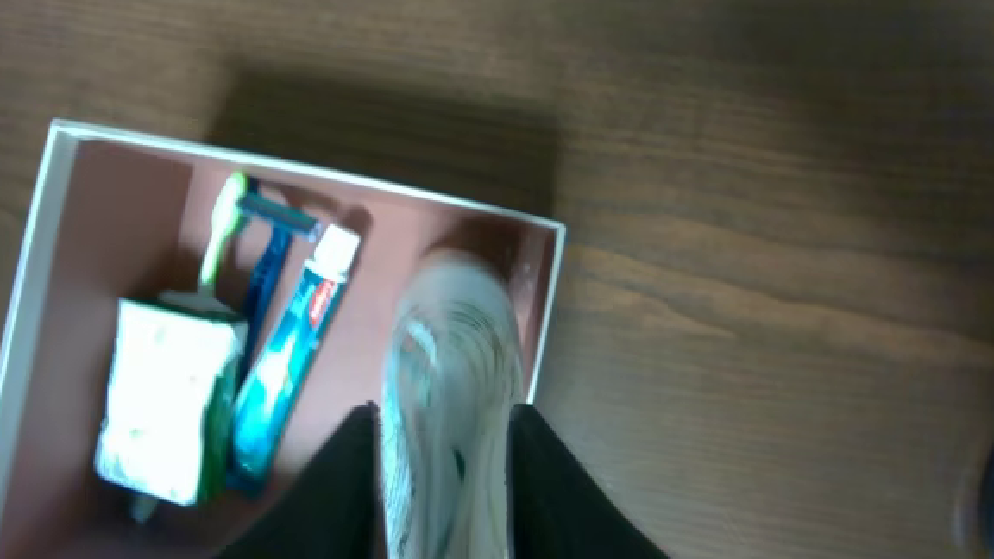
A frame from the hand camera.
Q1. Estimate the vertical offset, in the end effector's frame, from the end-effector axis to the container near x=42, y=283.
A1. down: 1.1 inches

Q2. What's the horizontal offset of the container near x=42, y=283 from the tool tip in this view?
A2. left: 5.9 inches

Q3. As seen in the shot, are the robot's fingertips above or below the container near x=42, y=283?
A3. below

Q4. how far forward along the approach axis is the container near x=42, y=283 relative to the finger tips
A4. 4.3 inches

